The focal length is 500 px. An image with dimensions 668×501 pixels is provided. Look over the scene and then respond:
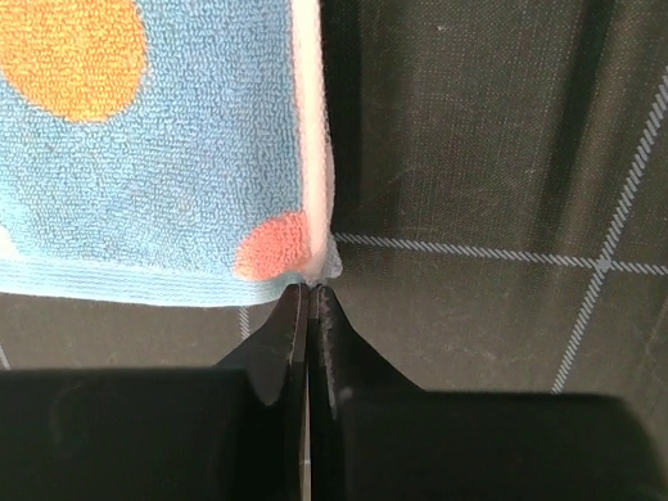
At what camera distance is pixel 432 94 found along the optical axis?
0.402ft

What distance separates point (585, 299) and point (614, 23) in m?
0.074

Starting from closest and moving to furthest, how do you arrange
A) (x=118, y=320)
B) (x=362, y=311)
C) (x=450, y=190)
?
(x=450, y=190) < (x=362, y=311) < (x=118, y=320)

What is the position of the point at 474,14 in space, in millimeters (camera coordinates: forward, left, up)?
(112, -31, 53)

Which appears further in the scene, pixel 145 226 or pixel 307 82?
pixel 145 226

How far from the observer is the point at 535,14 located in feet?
0.361

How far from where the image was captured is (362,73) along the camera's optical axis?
0.122m

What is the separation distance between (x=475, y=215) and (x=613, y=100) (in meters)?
0.042

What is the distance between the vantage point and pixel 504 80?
0.118 metres

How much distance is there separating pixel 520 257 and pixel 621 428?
0.114 metres

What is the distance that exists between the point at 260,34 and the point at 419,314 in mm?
93

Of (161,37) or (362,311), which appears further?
(362,311)

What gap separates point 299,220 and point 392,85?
42 millimetres

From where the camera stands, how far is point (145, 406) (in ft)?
0.107

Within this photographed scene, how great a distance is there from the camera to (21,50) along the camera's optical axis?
0.123 meters

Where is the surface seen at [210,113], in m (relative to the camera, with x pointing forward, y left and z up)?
(0.125, 0.031, 0.035)

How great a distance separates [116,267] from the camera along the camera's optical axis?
0.510 ft

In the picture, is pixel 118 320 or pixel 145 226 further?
pixel 118 320

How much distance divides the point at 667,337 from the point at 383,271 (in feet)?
0.274

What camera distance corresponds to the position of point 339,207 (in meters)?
0.143

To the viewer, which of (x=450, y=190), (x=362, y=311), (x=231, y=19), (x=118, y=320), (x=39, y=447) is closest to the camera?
(x=39, y=447)

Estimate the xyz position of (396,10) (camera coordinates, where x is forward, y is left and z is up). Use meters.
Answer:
(0.114, -0.014, 0.055)

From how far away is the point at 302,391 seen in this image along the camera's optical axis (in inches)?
3.05
